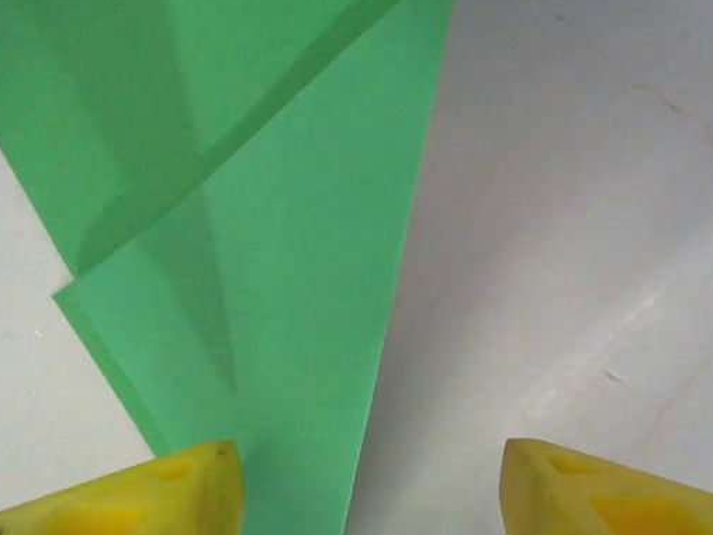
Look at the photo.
### How far does the camera sit from the green paper at (262,207), in centimeters? Number only.
12.0

### depth from camera for point (703,348)
Give it in centimeters. Number only.
12.8

### distance camera point (526,156)
Give it in centimeters. Number only.
12.6

### Now determine: point (426,193) or point (677,494), which is farther from the camera?
point (426,193)

